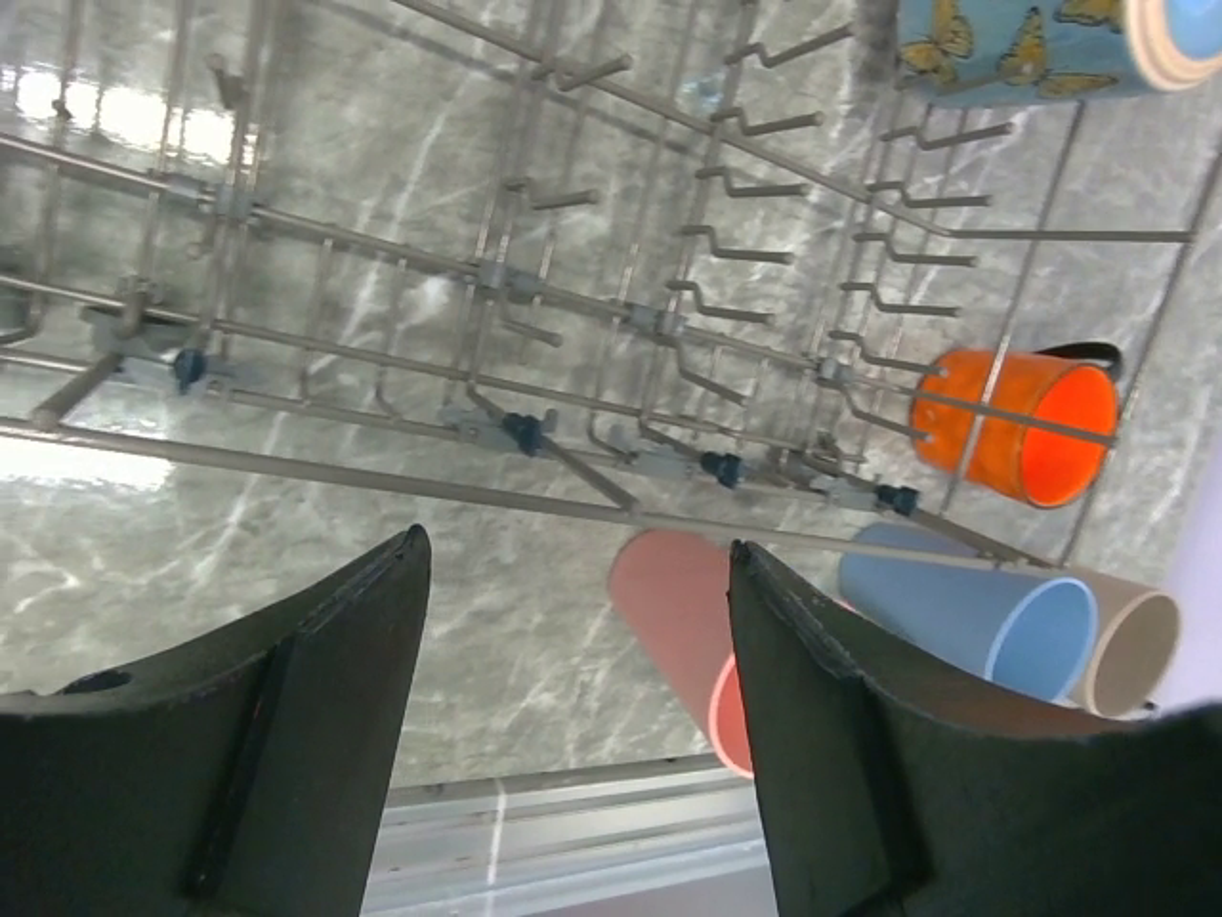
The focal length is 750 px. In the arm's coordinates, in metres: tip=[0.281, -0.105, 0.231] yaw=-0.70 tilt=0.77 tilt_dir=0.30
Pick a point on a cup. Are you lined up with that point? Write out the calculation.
Cup: pixel (1051, 625)
Going straight down, the gripper lands at: (377, 394)
Offset right in the picture ≈ 0.355 m
Offset up in the picture ≈ -0.145 m
Picture right, in the arm's axes = (cos(yaw), sin(yaw)) = (cos(-0.70), sin(-0.70)) = (0.765, -0.644)
Picture up, in the arm's axes = (-sin(yaw), cos(yaw)) = (0.644, 0.765)
Move = offset right × picture right + offset up × picture up = 0.355 × (0.765, -0.644) + (-0.145) × (0.644, 0.765) = (0.178, -0.340) m
New position = tip + move = (0.281, -0.105) + (0.178, -0.340) = (0.459, -0.445) m
Distance to move = √(0.178² + (-0.340)²) = 0.384 m
Lined up (within 0.02 m)? 0.384 ≥ 0.02, so no
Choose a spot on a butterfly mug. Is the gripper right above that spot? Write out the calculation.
Butterfly mug: pixel (969, 52)
Going straight down, the gripper lands at: (377, 394)
Offset right in the picture ≈ 0.246 m
Offset up in the picture ≈ 0.149 m
Picture right, in the arm's axes = (cos(yaw), sin(yaw)) = (cos(-0.70), sin(-0.70)) = (0.765, -0.644)
Picture up, in the arm's axes = (-sin(yaw), cos(yaw)) = (0.644, 0.765)
Move = offset right × picture right + offset up × picture up = 0.246 × (0.765, -0.644) + 0.149 × (0.644, 0.765) = (0.284, -0.044) m
New position = tip + move = (0.281, -0.105) + (0.284, -0.044) = (0.565, -0.149) m
Distance to move = √(0.284² + (-0.044)²) = 0.287 m
Lined up (within 0.02 m)? 0.287 ≥ 0.02, so no
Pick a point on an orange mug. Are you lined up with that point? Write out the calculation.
Orange mug: pixel (1037, 467)
Going straight down, the gripper lands at: (377, 394)
Offset right in the picture ≈ 0.391 m
Offset up in the picture ≈ -0.063 m
Picture right, in the arm's axes = (cos(yaw), sin(yaw)) = (cos(-0.70), sin(-0.70)) = (0.765, -0.644)
Picture up, in the arm's axes = (-sin(yaw), cos(yaw)) = (0.644, 0.765)
Move = offset right × picture right + offset up × picture up = 0.391 × (0.765, -0.644) + (-0.063) × (0.644, 0.765) = (0.259, -0.300) m
New position = tip + move = (0.281, -0.105) + (0.259, -0.300) = (0.540, -0.405) m
Distance to move = √(0.259² + (-0.300)²) = 0.396 m
Lined up (within 0.02 m)? 0.396 ≥ 0.02, so no
